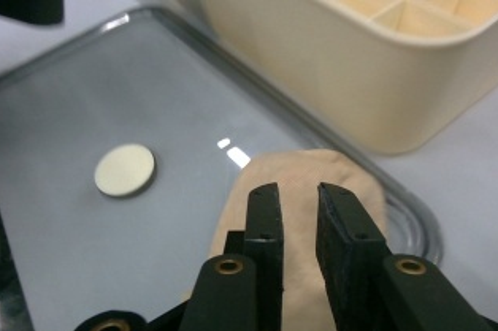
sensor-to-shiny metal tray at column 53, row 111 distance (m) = 0.236
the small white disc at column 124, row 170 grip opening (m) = 0.036
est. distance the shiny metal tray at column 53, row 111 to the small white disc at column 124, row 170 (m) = 0.089
